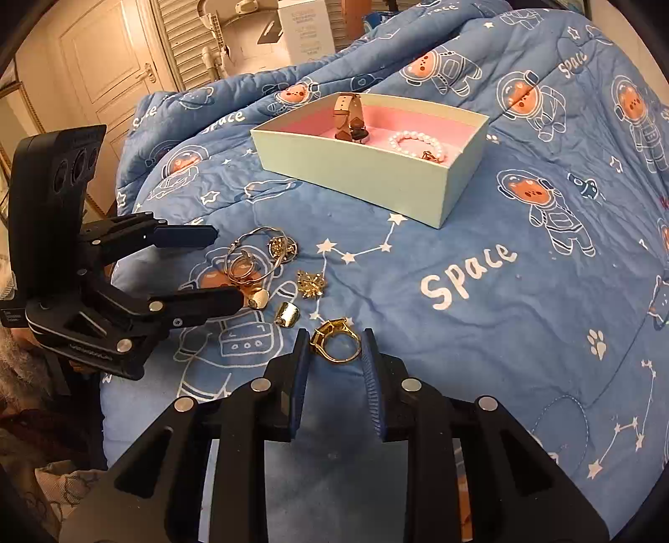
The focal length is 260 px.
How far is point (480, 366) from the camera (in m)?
0.106
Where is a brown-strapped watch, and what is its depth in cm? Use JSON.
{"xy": [351, 129], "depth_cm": 26.8}
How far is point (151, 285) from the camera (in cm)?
16.6
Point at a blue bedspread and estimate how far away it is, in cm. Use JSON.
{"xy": [535, 302], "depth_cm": 11.9}
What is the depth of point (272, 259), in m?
0.171
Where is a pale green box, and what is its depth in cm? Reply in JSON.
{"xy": [419, 189], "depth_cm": 15.5}
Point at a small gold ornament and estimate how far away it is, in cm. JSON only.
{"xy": [312, 285], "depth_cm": 15.2}
